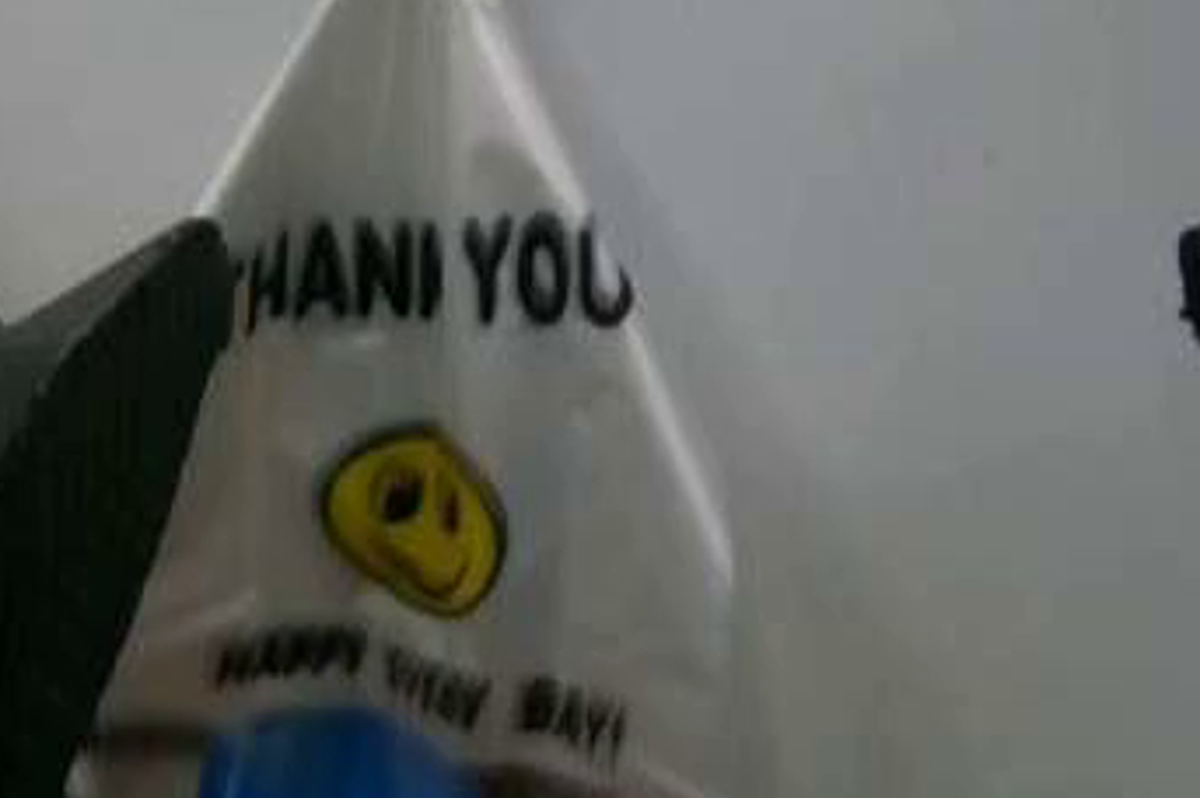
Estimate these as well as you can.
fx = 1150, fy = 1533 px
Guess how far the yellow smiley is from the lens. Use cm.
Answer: 52.8
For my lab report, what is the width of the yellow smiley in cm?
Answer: 8.7
